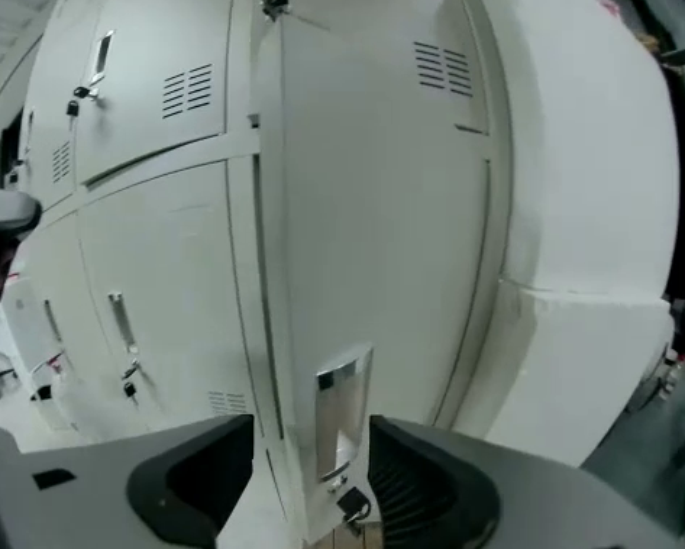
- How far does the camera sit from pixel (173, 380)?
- 26.3 centimeters
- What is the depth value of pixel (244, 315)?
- 24.7 centimeters
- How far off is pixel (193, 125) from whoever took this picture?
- 19.7 centimeters
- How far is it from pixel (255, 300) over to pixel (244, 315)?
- 2.6 centimeters
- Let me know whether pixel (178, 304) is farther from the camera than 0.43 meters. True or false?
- False
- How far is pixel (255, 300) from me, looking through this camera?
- 24.4 centimeters
